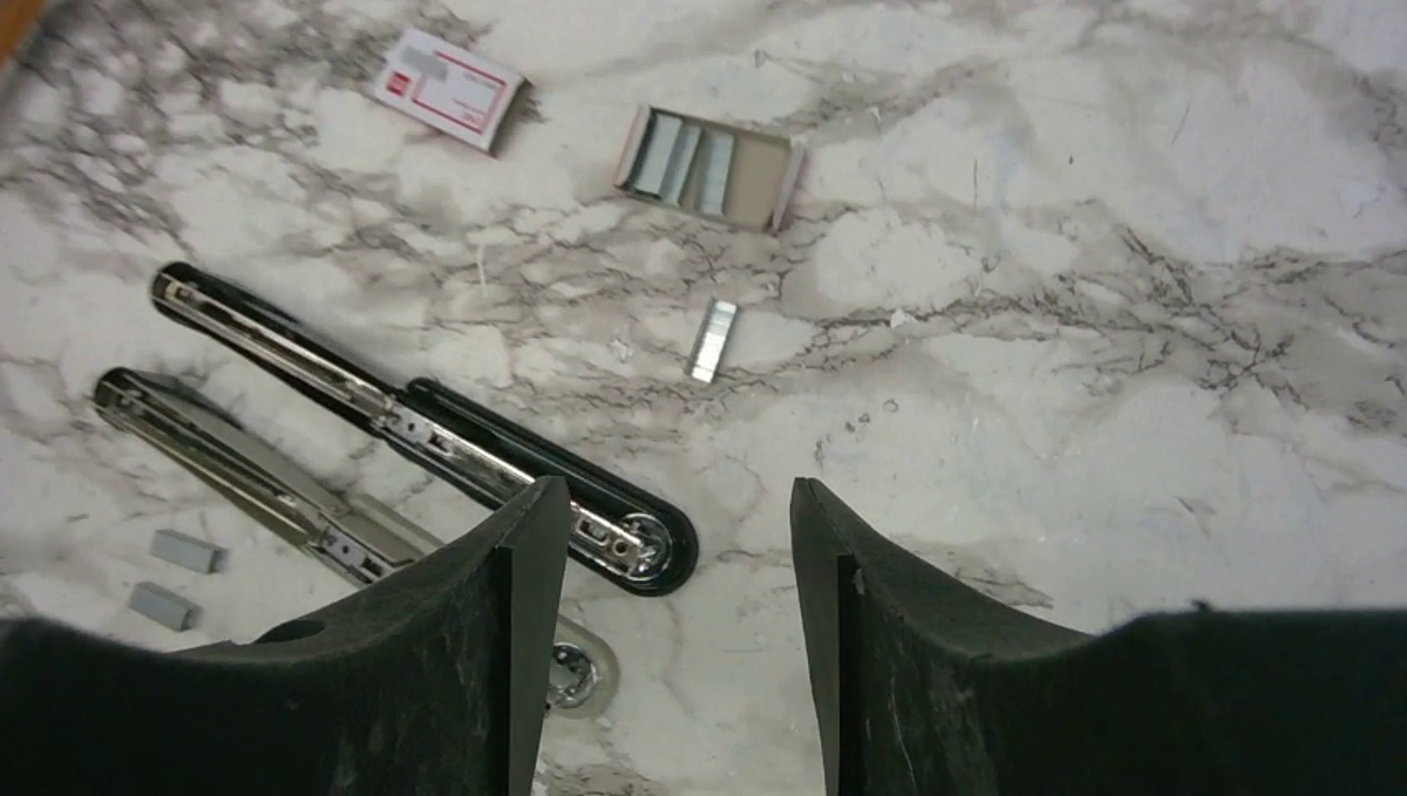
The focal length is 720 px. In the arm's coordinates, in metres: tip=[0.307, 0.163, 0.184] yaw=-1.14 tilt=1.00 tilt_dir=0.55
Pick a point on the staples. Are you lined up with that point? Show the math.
Staples: pixel (714, 340)
Where the gripper would land if lowered vertically: (770, 491)
Offset right in the image ≈ -0.024 m
Offset up in the image ≈ 0.066 m
Image right, in the arm's axes = (cos(yaw), sin(yaw)) = (cos(-1.14), sin(-1.14)) = (0.418, -0.909)
Image up, in the arm's axes = (-sin(yaw), cos(yaw)) = (0.909, 0.418)
Move = offset right · image right + offset up · image up = -0.024 · (0.418, -0.909) + 0.066 · (0.909, 0.418) = (0.050, 0.049) m
Goal = tip + move = (0.307, 0.163) + (0.050, 0.049) = (0.357, 0.212) m
Length of the move = √(0.050² + 0.049²) = 0.070 m
Lined up (within 0.02 m)? 0.070 ≥ 0.02, so no
